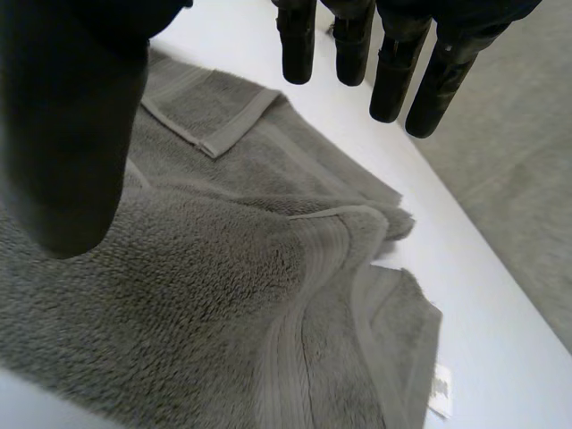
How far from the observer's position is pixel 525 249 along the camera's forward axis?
57.5 centimetres

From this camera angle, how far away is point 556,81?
1.818ft

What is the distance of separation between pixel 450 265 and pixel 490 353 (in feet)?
0.407

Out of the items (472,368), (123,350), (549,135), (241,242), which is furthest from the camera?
(549,135)

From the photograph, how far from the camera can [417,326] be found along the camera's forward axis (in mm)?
378

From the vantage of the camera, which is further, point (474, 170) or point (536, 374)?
point (474, 170)

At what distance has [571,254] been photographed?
1.743ft

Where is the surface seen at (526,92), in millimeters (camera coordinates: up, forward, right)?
(200, 584, 409)

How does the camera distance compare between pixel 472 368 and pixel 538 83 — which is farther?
pixel 538 83

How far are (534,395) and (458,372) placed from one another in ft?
0.407

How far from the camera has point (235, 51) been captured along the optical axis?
1.879ft

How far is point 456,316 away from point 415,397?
6.86 inches

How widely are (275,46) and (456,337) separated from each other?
55.2 cm

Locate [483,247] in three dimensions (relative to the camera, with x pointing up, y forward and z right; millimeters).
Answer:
(-60, 592, 339)

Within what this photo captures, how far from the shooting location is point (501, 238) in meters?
0.603

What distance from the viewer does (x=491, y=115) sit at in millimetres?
624

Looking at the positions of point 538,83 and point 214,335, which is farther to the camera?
point 538,83

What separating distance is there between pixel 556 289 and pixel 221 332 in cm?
55.3

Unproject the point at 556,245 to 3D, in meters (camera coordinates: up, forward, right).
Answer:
(-0.053, 0.545, 0.427)

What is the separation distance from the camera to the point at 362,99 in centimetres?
71.7

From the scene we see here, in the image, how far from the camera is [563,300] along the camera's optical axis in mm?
535

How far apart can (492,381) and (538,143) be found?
38.6 centimetres

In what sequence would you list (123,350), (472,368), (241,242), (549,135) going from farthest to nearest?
(549,135) → (472,368) → (241,242) → (123,350)
